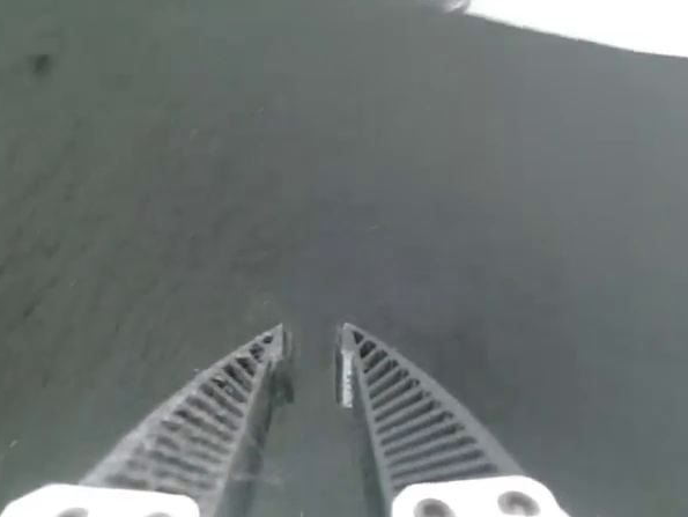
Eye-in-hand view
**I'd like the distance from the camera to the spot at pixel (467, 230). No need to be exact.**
0.33 m.

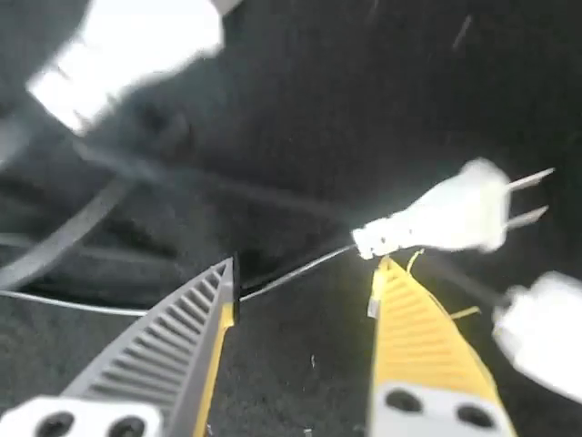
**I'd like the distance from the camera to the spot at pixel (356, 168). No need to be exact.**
0.11 m.

